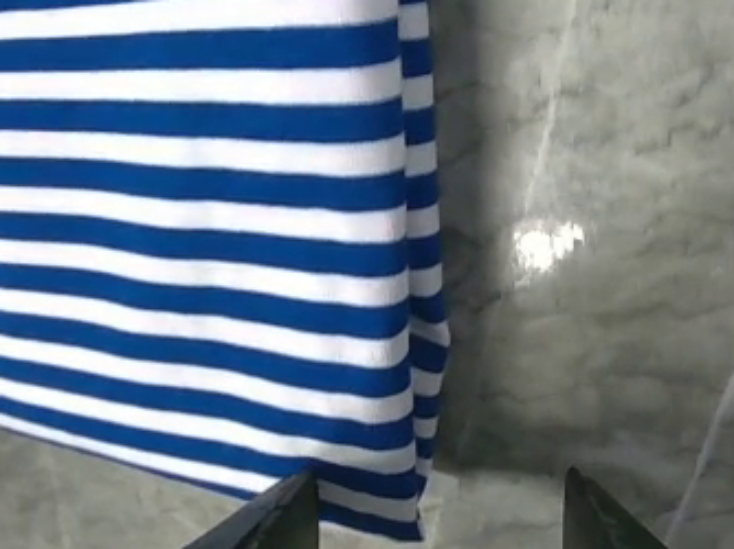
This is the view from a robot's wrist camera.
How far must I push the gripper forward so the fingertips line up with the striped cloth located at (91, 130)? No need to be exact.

4 centimeters

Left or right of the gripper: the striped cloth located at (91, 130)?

left

